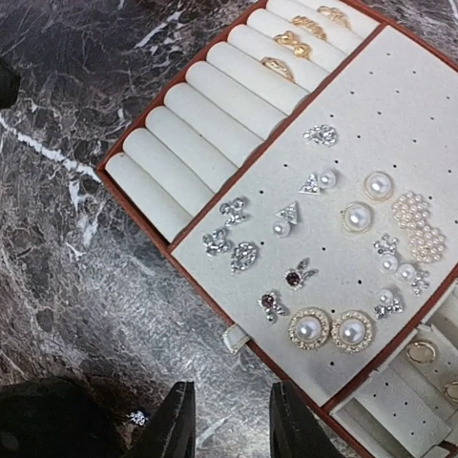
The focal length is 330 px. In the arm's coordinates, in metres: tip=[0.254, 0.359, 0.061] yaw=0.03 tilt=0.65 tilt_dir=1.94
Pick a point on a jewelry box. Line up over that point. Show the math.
Jewelry box: pixel (343, 191)
Spot straight below the gripper: (260, 360)
Offset right in the picture ≈ 0.037 m
Offset up in the picture ≈ 0.069 m
Picture right, in the arm's axes = (cos(yaw), sin(yaw)) = (cos(0.03), sin(0.03)) = (1.000, 0.030)
Picture up, in the arm's axes = (-sin(yaw), cos(yaw)) = (-0.030, 1.000)
Move = offset right · picture right + offset up · picture up = 0.037 · (1.000, 0.030) + 0.069 · (-0.030, 1.000) = (0.035, 0.070) m
Target = tip + move = (0.254, 0.359) + (0.035, 0.070) = (0.289, 0.429) m
Length of the move = √(0.035² + 0.070²) = 0.078 m
Already lined up (within 0.02 m)? 0.078 ≥ 0.02, so no
